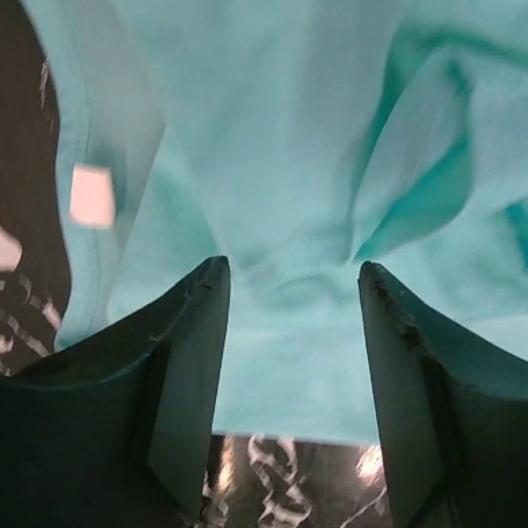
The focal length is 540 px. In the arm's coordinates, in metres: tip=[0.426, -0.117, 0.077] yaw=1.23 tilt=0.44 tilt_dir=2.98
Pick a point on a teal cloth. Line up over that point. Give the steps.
Teal cloth: at (456, 77)
Spot straight below the gripper: (307, 205)
Gap right in the picture ≈ 0.046 m
Gap up in the picture ≈ 0.048 m
Picture right, in the arm's axes = (cos(yaw), sin(yaw)) = (cos(1.23), sin(1.23)) = (0.334, 0.942)
Picture up, in the arm's axes = (-sin(yaw), cos(yaw)) = (-0.942, 0.334)
Move = gap right × picture right + gap up × picture up = 0.046 × (0.334, 0.942) + 0.048 × (-0.942, 0.334) = (-0.030, 0.059) m
Goal = tip + move = (0.426, -0.117) + (-0.030, 0.059) = (0.396, -0.058) m
Length of the move = √((-0.030)² + 0.059²) = 0.066 m
Lined up to begin with (within 0.02 m)? 0.066 ≥ 0.02, so no
